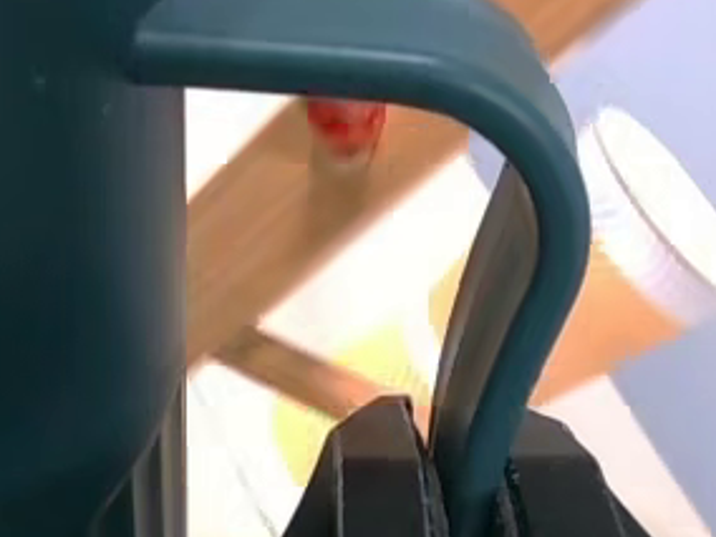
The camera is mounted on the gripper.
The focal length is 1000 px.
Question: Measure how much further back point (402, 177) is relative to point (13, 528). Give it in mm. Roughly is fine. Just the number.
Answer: 72

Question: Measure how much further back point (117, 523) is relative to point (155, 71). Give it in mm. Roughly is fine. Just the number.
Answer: 21

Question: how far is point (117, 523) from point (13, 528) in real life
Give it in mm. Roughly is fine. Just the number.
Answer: 13

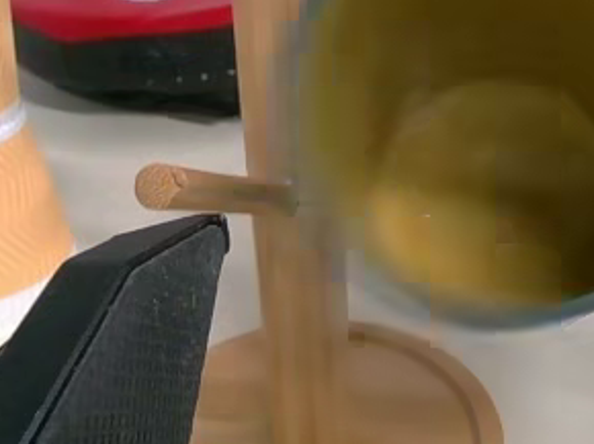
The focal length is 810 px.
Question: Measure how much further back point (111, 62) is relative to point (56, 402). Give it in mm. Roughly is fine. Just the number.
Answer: 446

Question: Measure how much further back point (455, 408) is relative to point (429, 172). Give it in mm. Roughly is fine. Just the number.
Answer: 98

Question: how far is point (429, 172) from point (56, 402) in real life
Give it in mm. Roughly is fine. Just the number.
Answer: 134

